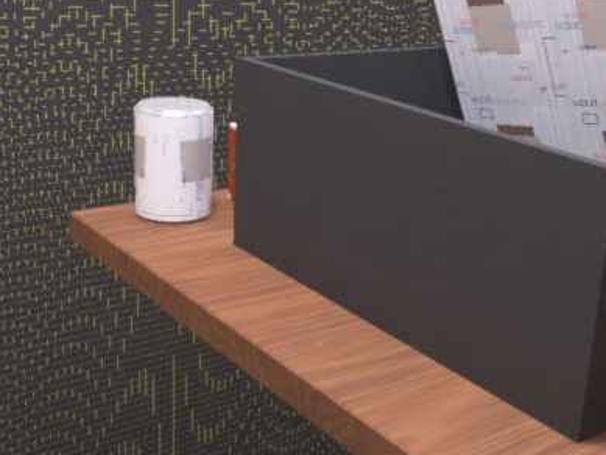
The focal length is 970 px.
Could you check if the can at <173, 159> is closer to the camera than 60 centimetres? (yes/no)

No

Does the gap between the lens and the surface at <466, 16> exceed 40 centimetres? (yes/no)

Yes

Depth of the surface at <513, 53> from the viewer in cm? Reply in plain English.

The depth is 85 centimetres.

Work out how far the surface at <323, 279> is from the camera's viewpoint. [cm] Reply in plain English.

Looks like 78 centimetres.

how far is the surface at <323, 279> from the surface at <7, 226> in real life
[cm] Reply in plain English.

Somewhere around 61 centimetres.

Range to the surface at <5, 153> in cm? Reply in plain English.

That's 121 centimetres.

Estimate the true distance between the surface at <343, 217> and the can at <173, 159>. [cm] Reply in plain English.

Approximately 23 centimetres.

